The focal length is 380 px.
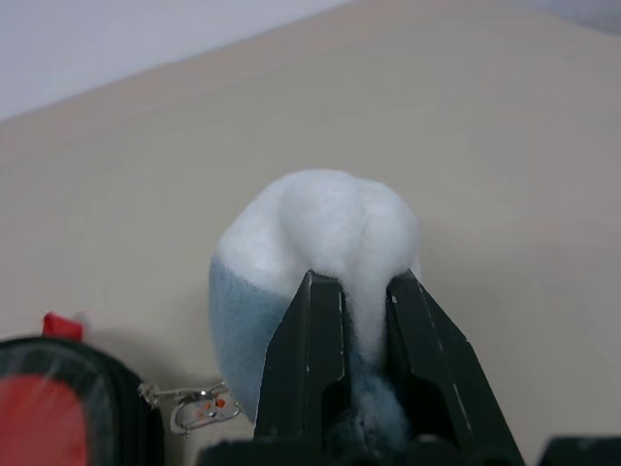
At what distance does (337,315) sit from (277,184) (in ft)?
0.174

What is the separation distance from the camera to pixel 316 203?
89 millimetres

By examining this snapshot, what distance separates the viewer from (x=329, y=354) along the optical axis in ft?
0.210

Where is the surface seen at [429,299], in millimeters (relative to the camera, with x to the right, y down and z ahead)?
(24, 13, 75)

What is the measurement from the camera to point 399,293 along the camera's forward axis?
76 millimetres

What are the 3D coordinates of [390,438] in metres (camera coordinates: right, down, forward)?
(0.015, 0.035, 0.065)

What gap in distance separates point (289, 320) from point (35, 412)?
138mm

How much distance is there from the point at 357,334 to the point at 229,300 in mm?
43

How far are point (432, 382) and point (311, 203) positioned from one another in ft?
0.151

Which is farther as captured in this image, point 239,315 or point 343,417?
point 239,315

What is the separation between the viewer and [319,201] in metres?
0.089

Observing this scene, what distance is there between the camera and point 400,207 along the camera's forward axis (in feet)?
0.289

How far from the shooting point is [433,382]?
6.1 centimetres

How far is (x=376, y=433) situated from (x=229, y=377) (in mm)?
56

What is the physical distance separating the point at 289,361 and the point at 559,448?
0.135 feet

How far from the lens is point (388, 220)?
84mm

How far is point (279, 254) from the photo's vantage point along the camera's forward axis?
0.100 metres

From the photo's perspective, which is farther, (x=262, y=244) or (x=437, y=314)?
(x=262, y=244)

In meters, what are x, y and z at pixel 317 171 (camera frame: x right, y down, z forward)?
(0.003, -0.016, 0.099)

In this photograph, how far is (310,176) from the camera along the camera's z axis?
0.320ft

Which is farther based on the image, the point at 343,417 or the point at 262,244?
the point at 262,244
